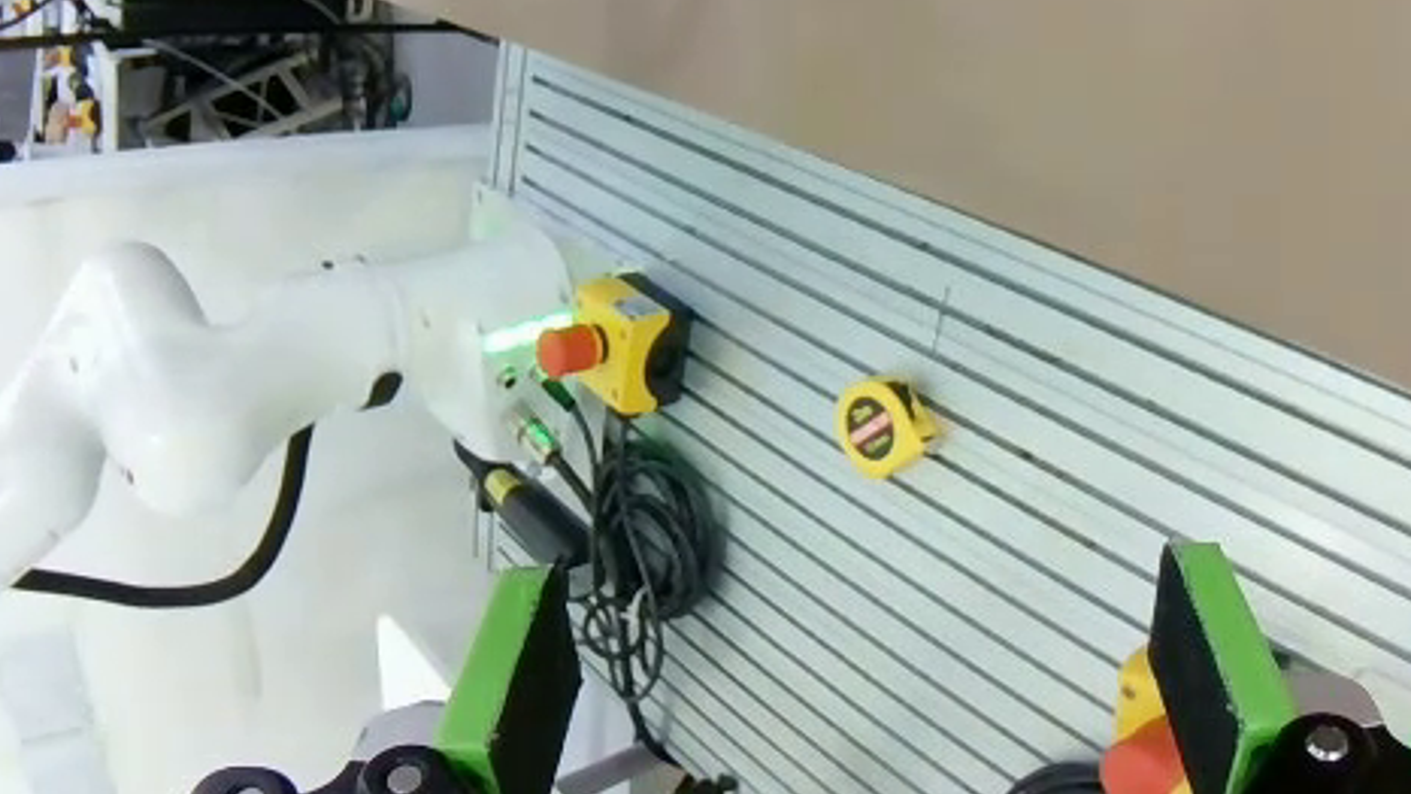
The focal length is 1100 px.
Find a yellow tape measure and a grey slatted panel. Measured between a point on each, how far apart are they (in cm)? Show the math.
Yellow tape measure: pixel (882, 419), depth: about 65.7 cm
Grey slatted panel: pixel (1239, 428), depth: about 51.6 cm
Difference across the image: about 17.2 cm
Depth difference = 65.7 - 51.6 = 14.1 cm
Straight-line distance = sqrt(difference across the image^2 + depth difference^2) = sqrt(17.2^2 + 14.1^2) = 22.2 cm
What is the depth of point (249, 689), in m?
1.720
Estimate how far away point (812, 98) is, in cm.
49.6
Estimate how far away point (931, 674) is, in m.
0.685
